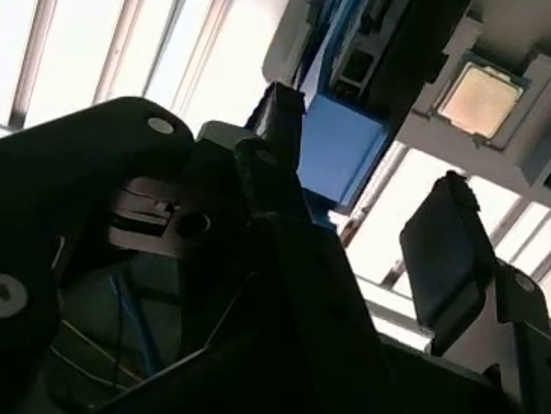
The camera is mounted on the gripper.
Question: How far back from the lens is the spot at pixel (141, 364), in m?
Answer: The depth is 1.56 metres.

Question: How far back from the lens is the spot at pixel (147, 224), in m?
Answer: The depth is 0.11 metres.

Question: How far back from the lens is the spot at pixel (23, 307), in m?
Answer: The depth is 0.07 metres.

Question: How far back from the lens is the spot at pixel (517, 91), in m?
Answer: The depth is 0.28 metres.

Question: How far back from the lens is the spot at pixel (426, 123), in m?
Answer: The depth is 0.31 metres.

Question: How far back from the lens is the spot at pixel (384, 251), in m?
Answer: The depth is 0.37 metres.

